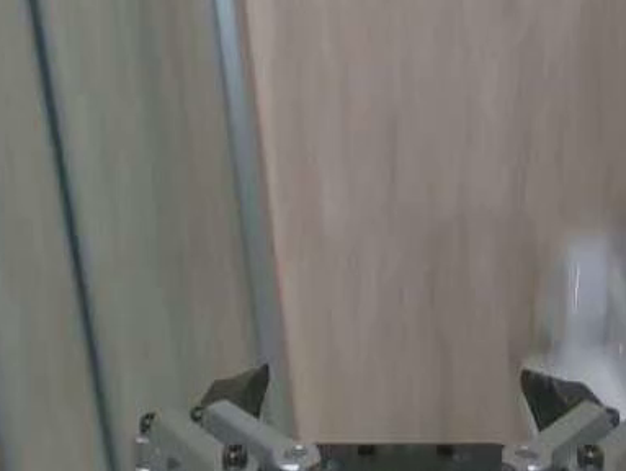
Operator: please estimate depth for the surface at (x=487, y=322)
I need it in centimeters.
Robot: ~72.1 centimeters
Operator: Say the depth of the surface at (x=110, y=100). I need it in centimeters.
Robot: ~48.4 centimeters
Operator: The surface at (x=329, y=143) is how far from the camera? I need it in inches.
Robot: ~29.2 inches
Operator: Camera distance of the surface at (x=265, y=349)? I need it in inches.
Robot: ~30.9 inches
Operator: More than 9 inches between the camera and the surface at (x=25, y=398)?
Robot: yes
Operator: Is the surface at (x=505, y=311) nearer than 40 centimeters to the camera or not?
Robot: no
